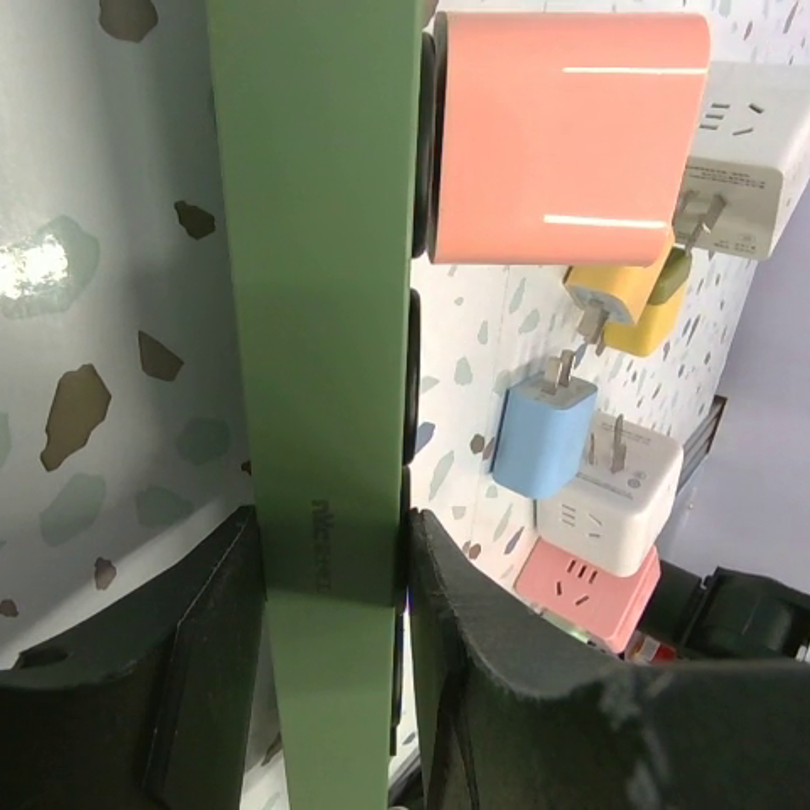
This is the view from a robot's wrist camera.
Query: how far forward along the gripper's pointing direction is the pink power strip at pixel <604, 603> relative to the finger tips
Result: 78 millimeters
Query: Tell me how much farther the gripper must advance to line up with the blue plug.
Result: 94 millimeters
Query: Is the green power strip at pixel <316, 76> at a distance of less than 200 millimeters from the tips of the gripper fingers?
Result: yes
